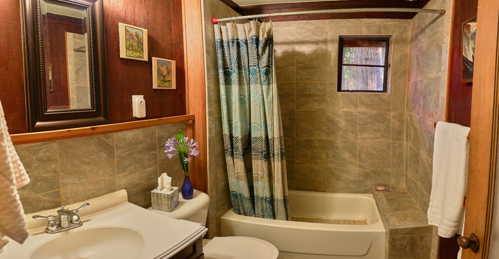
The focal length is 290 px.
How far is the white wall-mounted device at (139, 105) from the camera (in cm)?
170.5
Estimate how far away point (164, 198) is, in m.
1.688
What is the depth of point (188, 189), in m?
1.908
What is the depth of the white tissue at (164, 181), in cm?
172.4
